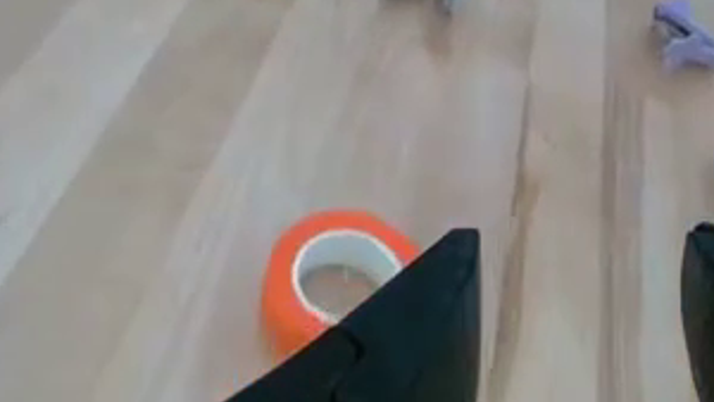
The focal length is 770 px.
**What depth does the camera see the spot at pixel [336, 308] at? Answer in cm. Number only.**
32.5

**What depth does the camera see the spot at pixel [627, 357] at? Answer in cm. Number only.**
33.2

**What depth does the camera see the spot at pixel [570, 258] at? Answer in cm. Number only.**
35.9

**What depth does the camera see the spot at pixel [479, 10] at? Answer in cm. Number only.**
46.0

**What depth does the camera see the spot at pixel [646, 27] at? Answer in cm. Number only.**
48.5

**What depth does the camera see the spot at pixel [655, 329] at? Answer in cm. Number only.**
34.3

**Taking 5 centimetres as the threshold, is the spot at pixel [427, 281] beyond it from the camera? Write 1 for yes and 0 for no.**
1

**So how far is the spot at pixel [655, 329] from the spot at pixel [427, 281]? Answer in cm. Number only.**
29.0

